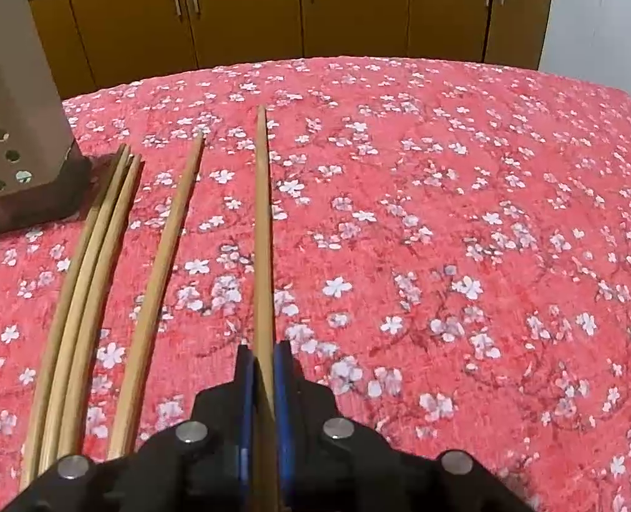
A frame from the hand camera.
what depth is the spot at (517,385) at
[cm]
12.3

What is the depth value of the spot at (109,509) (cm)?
5.4

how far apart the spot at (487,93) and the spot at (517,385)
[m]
0.262

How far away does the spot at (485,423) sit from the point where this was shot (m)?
0.114

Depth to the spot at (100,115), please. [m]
0.253

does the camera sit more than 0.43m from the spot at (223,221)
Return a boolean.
false

